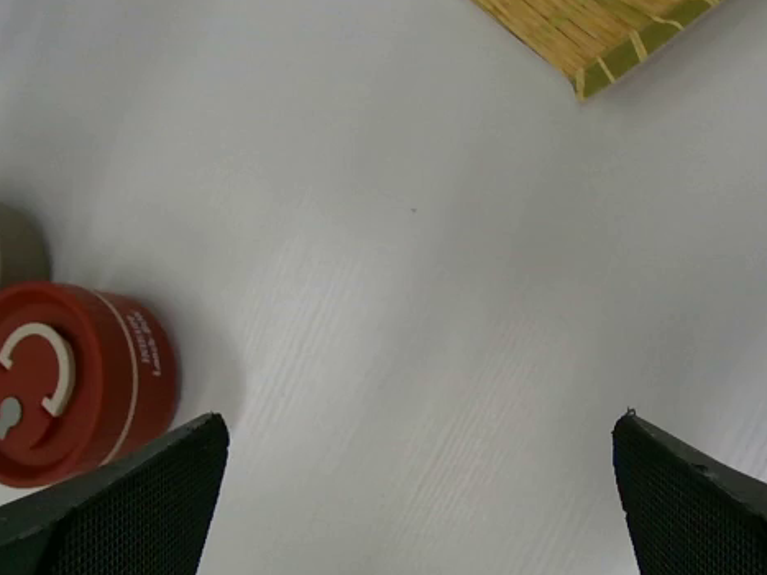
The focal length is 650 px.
Operator: Give the along-axis distance from the fingertip plane to the red lid. Answer in a sentence.
Robot: The remaining forward travel before the fingers are even with the red lid is 13.1 cm.
Operator: How far is the red lid laterally from where the fingertips are? Answer in a sentence.
Robot: Seen from the wrist camera, the red lid is offset from the fingertips by 21.2 cm to the left.
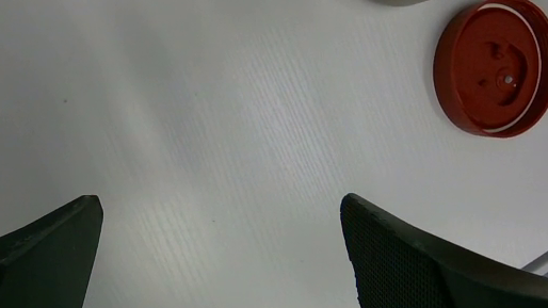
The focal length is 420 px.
Operator: Give the along-axis distance from the fingertip plane to the red lid. Answer in a sentence.
Robot: The remaining forward travel before the fingers are even with the red lid is 19.7 cm.
Operator: How far is the red lid laterally from where the fingertips are? Answer in a sentence.
Robot: Seen from the wrist camera, the red lid is offset from the fingertips by 23.6 cm to the right.
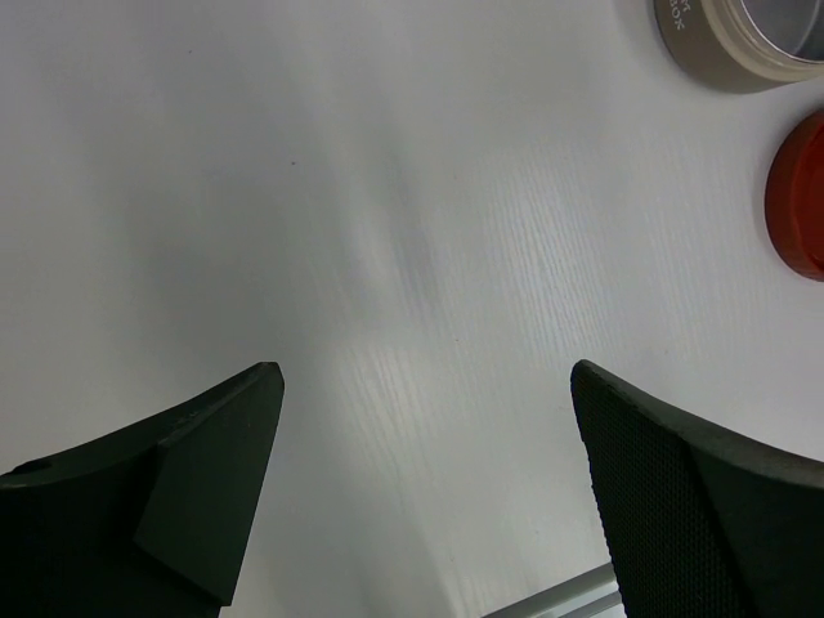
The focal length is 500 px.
Operator: Give the along-axis distance from the fingertip plane to the red lid. Answer in a sentence.
Robot: The remaining forward travel before the fingers are even with the red lid is 16.7 cm.
Operator: How far is the red lid laterally from where the fingertips are? Answer in a sentence.
Robot: Seen from the wrist camera, the red lid is offset from the fingertips by 22.6 cm to the right.
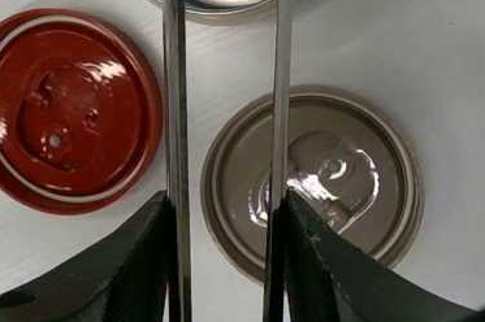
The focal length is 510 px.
Operator: Give the along-axis distance from the fingertip plane to the beige lid @ (x=351, y=164). Answer in a sentence.
Robot: The remaining forward travel before the fingers are even with the beige lid @ (x=351, y=164) is 8.2 cm.
Operator: How far is the beige lid @ (x=351, y=164) laterally from where the fingertips are? Answer in a sentence.
Robot: Seen from the wrist camera, the beige lid @ (x=351, y=164) is offset from the fingertips by 6.5 cm to the right.
